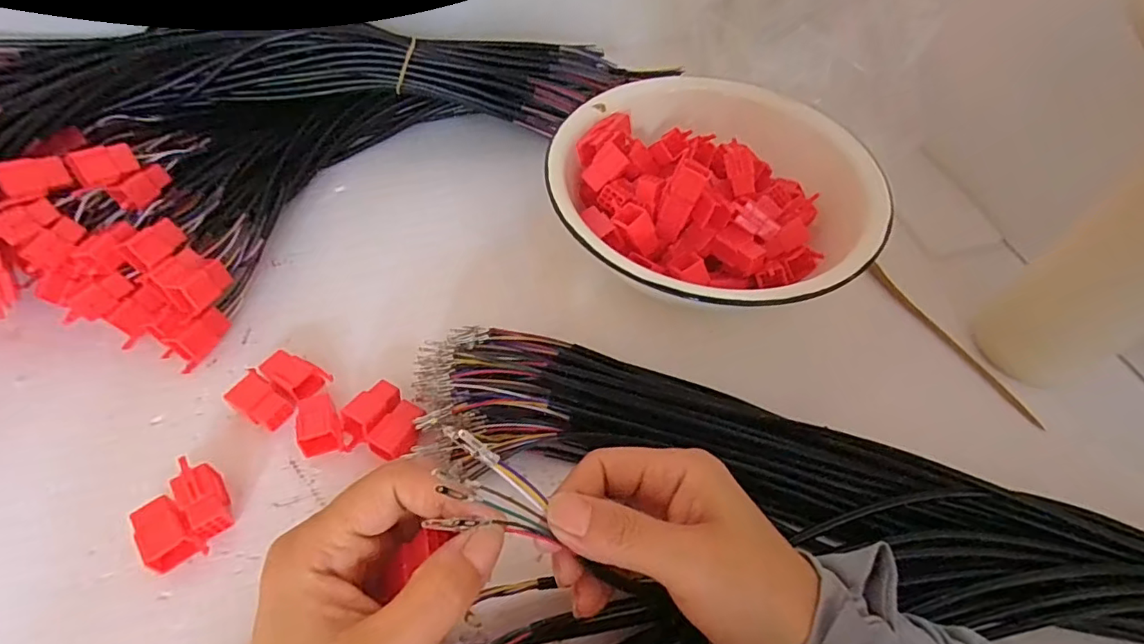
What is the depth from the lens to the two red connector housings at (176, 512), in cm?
26.6
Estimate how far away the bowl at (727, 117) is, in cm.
37.8
